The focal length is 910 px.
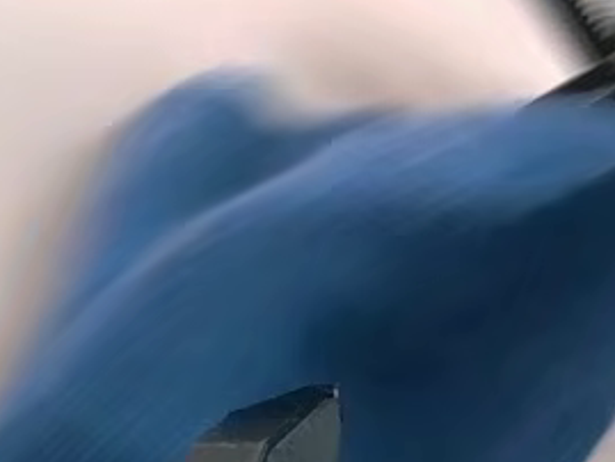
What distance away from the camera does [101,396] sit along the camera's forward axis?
0.392ft

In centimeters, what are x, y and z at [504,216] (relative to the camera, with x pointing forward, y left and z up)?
(11.7, -2.6, 0.2)

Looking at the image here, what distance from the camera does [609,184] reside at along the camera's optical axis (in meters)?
0.115

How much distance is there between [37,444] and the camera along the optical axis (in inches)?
4.62

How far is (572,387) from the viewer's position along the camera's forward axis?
13.2 cm

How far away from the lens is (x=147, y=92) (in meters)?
0.199

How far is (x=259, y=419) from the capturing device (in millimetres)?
96

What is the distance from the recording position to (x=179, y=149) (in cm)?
18.2

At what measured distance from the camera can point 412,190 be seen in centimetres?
11.8

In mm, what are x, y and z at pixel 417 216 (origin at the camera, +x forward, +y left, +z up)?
(118, -14, 2)

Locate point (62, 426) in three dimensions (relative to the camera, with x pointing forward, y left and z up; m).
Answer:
(0.118, 0.030, -0.025)

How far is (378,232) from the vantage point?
0.120m
